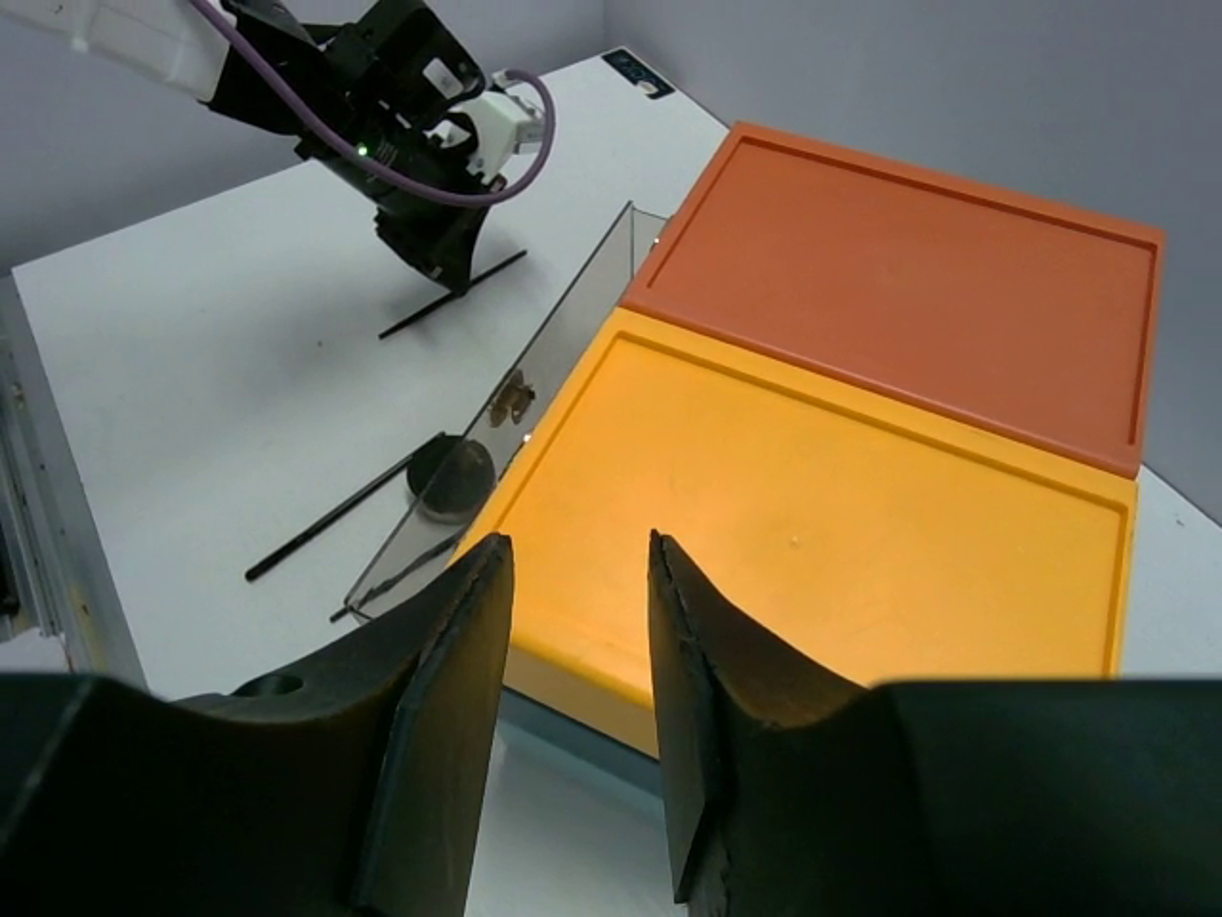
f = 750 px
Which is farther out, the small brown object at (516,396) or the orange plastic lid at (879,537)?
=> The small brown object is further away.
